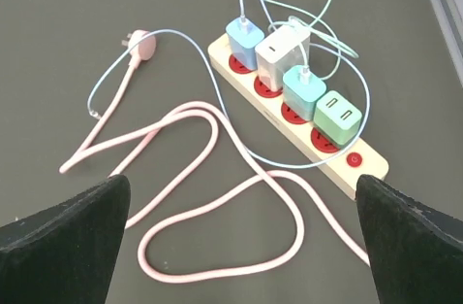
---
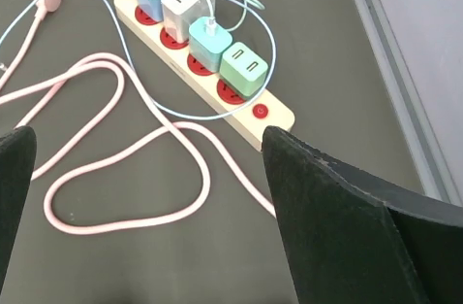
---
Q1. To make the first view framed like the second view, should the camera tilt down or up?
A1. down

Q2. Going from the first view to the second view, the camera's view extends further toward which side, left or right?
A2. right

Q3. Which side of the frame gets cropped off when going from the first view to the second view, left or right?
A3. left

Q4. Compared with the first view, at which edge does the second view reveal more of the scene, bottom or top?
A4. bottom

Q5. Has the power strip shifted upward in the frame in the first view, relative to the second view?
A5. no

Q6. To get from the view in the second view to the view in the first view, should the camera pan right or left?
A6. left

